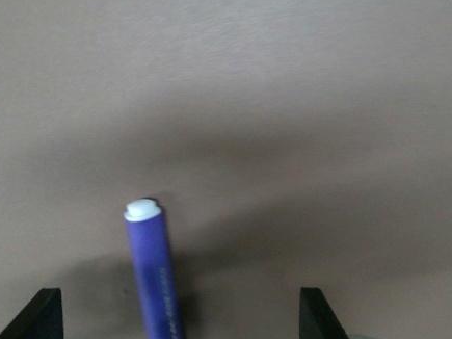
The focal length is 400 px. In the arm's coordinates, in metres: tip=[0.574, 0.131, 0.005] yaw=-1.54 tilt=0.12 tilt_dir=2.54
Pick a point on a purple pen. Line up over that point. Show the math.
Purple pen: pixel (157, 296)
Where the gripper would land: (184, 283)
Offset right in the picture ≈ -0.010 m
Offset up in the picture ≈ -0.001 m
Picture right, in the arm's axes = (cos(yaw), sin(yaw)) = (cos(-1.54), sin(-1.54)) = (0.031, -1.000)
Picture up, in the arm's axes = (-sin(yaw), cos(yaw)) = (1.000, 0.031)
Move = offset right * picture right + offset up * picture up = -0.010 * (0.031, -1.000) + (-0.001) * (1.000, 0.031) = (-0.001, 0.010) m
Goal = tip + move = (0.574, 0.131) + (-0.001, 0.010) = (0.573, 0.141) m
Distance to move = sqrt((-0.001)^2 + 0.010^2) = 0.010 m
Lined up before the move (within 0.02 m)? 0.010 < 0.02, so yes
